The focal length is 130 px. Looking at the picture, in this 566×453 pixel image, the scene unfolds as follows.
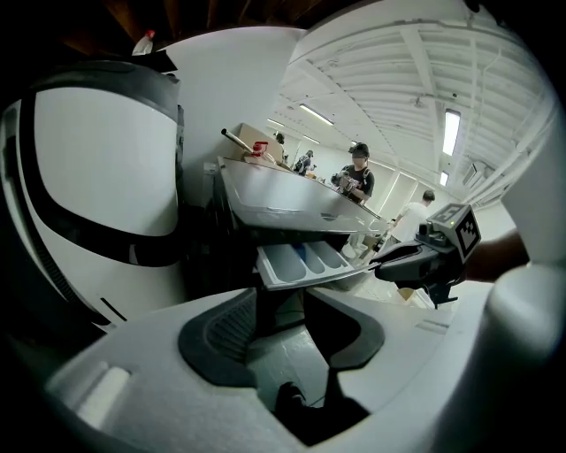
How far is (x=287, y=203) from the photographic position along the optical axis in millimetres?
254

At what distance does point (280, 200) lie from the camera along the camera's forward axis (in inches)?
10.12

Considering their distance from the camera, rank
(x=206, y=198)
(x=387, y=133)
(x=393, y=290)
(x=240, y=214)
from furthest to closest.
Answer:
(x=387, y=133) → (x=393, y=290) → (x=206, y=198) → (x=240, y=214)

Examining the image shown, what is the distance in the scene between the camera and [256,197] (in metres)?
0.228

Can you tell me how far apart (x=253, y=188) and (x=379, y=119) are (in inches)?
154.97

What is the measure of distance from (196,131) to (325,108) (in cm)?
365.0

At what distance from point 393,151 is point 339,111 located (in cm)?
250.1

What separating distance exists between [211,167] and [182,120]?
1.443 ft

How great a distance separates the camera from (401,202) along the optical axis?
14.208ft

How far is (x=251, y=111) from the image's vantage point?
3.784 ft

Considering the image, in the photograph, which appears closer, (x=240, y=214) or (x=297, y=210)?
(x=240, y=214)

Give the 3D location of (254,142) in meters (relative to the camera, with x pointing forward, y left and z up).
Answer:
(1.270, 0.308, 0.881)

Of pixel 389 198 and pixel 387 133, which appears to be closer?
pixel 387 133

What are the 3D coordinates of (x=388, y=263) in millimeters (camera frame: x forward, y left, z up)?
(170, -162, -59)

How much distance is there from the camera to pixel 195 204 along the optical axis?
1.428m

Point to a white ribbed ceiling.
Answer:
(416,79)

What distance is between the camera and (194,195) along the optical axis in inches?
53.91

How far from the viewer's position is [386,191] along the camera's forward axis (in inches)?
188.09
